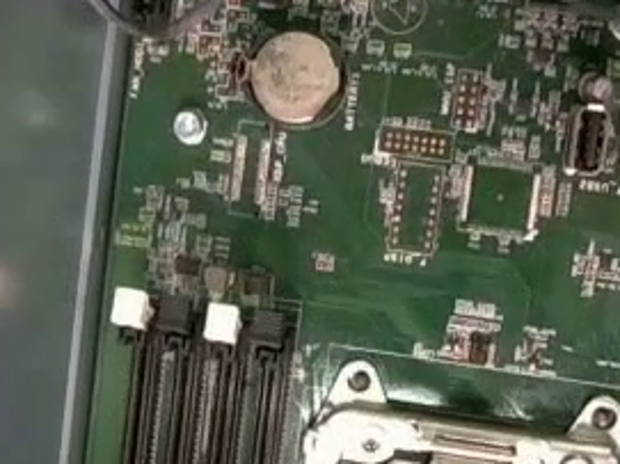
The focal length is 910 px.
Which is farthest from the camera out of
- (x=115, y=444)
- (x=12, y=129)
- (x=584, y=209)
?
(x=115, y=444)

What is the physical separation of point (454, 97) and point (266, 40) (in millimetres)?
44

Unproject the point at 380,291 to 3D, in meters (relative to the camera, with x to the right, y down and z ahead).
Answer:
(0.016, 0.014, 0.207)

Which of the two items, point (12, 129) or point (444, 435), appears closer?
point (12, 129)

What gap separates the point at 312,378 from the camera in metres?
0.212

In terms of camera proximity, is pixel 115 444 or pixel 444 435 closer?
pixel 444 435

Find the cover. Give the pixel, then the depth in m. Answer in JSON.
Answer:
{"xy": [458, 442], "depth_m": 0.201}

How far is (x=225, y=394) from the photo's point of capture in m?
0.213

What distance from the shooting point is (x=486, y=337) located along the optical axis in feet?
0.667

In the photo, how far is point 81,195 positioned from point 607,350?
0.122 meters

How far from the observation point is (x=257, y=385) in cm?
21.2

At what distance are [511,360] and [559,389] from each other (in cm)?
1.3

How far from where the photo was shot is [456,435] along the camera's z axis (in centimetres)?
20.1

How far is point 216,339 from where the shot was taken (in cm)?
19.7

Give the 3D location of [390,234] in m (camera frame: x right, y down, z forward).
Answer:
(0.018, 0.000, 0.205)

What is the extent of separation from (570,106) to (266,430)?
0.101 metres

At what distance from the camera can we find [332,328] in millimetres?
210

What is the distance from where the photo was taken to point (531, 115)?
0.197m
